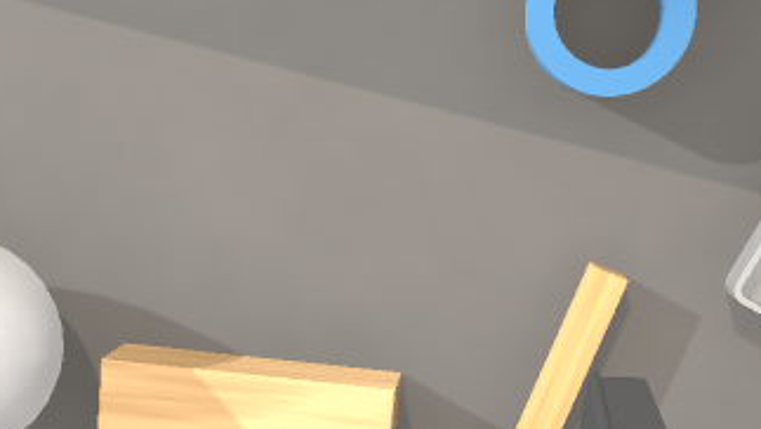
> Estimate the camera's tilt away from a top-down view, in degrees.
8 degrees
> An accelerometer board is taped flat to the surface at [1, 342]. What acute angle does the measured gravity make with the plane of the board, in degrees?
36 degrees
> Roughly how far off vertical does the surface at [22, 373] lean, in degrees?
26 degrees
